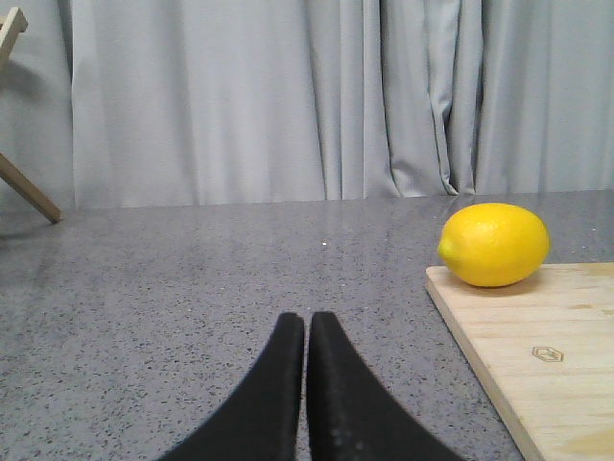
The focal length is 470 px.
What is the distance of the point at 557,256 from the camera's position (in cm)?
48.3

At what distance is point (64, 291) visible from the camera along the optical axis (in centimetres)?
43.9

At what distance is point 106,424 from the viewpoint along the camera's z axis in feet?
0.87

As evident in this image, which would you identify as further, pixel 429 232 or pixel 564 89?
pixel 564 89

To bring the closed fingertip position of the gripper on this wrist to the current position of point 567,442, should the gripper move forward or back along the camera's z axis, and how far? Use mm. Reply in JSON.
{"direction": "forward", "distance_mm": 99}

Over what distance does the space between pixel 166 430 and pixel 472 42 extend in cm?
61.9

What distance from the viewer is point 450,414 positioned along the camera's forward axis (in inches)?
10.41

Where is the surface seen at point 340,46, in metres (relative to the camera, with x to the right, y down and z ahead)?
(0.046, -0.233, 0.673)

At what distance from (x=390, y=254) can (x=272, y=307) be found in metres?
0.16

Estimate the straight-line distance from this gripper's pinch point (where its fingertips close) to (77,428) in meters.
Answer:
0.21

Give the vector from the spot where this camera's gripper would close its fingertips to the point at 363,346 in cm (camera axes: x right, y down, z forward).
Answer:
(3.9, 6.1, 21.5)

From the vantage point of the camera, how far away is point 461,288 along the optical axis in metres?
0.37

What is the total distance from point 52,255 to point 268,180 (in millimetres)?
310

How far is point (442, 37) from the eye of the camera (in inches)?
25.80

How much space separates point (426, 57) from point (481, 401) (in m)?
0.51

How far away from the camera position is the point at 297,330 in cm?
10.1

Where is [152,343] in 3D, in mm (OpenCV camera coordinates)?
(-113, 96, 346)

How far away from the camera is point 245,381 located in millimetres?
82

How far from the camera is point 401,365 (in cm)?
30.9

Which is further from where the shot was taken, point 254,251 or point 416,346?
point 254,251

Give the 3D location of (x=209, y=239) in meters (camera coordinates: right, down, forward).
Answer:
(-0.118, 0.034, 0.568)

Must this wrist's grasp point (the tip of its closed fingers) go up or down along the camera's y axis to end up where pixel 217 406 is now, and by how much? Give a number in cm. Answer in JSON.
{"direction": "down", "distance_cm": 8.1}

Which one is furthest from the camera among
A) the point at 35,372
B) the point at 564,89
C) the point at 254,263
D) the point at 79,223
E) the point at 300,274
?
the point at 564,89

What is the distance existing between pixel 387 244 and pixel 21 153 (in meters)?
0.54

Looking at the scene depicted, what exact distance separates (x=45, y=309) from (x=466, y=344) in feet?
1.11

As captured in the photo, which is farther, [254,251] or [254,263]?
[254,251]

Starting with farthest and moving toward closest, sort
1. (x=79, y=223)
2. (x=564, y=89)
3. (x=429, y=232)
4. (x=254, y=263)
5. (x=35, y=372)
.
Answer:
(x=564, y=89), (x=79, y=223), (x=429, y=232), (x=254, y=263), (x=35, y=372)
